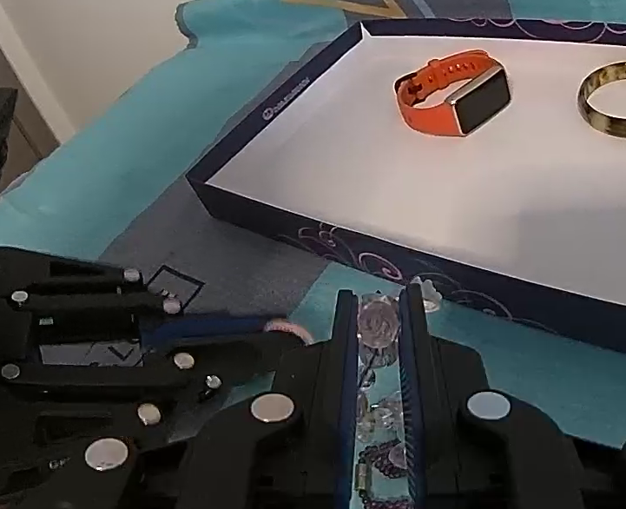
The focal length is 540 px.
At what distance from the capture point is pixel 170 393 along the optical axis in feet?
0.558

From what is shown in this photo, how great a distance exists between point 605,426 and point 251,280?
18.0cm

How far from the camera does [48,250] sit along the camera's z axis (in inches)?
14.92

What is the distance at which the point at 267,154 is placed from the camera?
13.14 inches

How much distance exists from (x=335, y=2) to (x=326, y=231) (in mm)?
310

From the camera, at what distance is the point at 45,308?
0.611ft

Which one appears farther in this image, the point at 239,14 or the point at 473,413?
the point at 239,14

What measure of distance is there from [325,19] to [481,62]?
0.229 meters

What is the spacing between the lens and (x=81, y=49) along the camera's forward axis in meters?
0.976

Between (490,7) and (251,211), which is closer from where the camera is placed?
(251,211)

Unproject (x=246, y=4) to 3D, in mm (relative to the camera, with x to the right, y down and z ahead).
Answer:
(-78, -266, 527)

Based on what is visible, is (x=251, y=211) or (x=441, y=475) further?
(x=251, y=211)

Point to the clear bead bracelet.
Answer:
[380, 323]

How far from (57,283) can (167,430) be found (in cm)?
8.5

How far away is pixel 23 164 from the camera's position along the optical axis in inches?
52.88

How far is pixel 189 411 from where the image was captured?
169 mm

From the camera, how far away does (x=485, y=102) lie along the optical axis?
0.271 meters

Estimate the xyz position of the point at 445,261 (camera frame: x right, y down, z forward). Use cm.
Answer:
(4.8, 0.3, 19.0)
